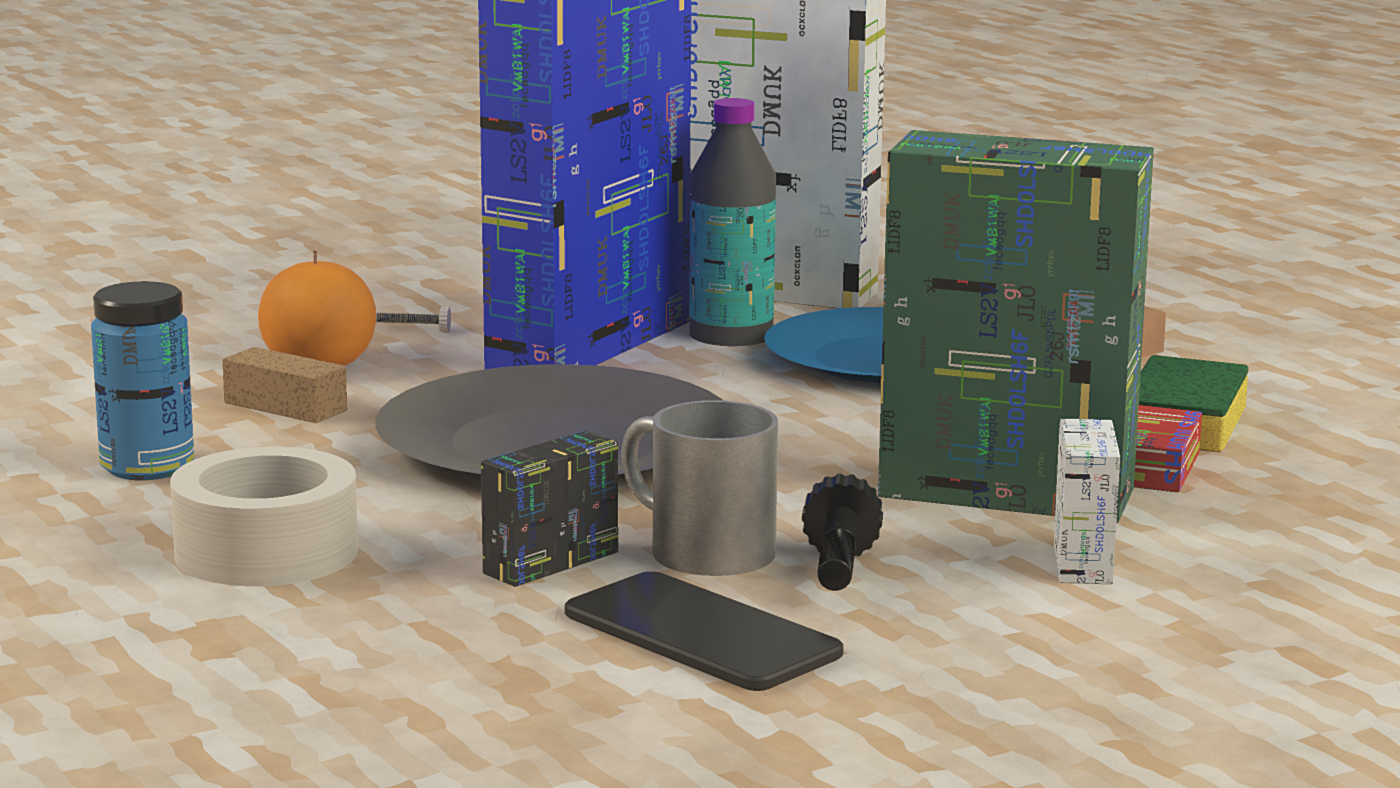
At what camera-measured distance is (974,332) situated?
5.608ft

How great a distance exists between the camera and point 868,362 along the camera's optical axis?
2.019m

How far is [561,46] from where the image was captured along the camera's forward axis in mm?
1910

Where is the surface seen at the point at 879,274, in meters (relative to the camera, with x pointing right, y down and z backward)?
(0.146, -0.097, -2.260)

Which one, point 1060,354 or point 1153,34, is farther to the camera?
point 1153,34

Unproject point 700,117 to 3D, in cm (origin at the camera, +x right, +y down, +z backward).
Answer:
(0.0, -21.4, -215.7)

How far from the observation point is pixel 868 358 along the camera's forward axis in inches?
79.84

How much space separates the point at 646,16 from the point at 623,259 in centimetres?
17.6

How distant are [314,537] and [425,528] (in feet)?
0.340

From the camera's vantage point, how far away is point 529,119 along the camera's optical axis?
1926 millimetres

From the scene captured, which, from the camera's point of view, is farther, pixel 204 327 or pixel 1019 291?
pixel 204 327

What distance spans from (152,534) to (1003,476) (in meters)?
0.523

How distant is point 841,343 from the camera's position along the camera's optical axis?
2063 millimetres

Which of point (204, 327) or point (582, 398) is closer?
point (582, 398)

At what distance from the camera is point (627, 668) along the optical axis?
150.2cm

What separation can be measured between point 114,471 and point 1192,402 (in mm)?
705

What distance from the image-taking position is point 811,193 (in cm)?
214.4
